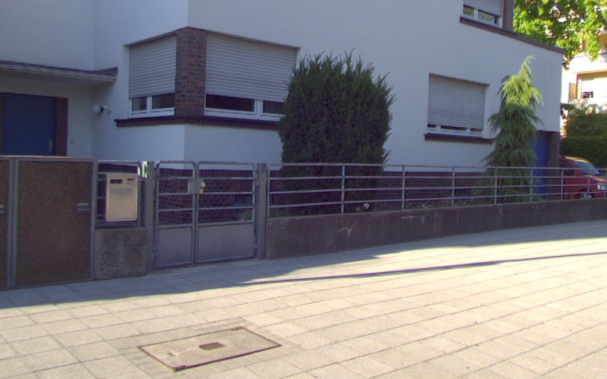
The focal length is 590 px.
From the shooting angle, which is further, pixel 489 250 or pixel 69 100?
pixel 69 100

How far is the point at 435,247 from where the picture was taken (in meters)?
8.88

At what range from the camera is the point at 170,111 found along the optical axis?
1087 cm

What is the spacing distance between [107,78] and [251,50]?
345cm

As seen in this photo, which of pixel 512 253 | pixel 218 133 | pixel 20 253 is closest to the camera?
pixel 20 253

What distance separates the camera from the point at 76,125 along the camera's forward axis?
13062 mm

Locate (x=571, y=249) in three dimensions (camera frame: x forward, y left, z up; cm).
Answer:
(932, -415, -89)

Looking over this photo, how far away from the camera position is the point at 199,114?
33.5 feet

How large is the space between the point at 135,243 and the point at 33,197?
119 cm

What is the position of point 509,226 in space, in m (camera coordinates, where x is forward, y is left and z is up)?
(11.56, -3.98, -0.67)

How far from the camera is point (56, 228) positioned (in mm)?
5779

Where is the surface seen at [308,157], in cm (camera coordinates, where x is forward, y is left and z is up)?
(928, -7, 50)

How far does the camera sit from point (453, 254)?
8.34 metres

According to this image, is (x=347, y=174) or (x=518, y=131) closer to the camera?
(x=347, y=174)

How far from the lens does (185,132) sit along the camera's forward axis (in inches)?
400

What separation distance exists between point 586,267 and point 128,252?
5.95 m

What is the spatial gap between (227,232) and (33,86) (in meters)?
7.52

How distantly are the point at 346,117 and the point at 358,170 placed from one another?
0.85 m

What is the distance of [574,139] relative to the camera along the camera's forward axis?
23.3m

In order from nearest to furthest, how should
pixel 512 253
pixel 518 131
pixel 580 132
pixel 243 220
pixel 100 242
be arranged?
pixel 100 242, pixel 243 220, pixel 512 253, pixel 518 131, pixel 580 132

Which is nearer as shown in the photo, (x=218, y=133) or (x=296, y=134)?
(x=296, y=134)

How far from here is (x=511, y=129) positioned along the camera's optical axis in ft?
47.0

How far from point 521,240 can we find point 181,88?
20.7 ft
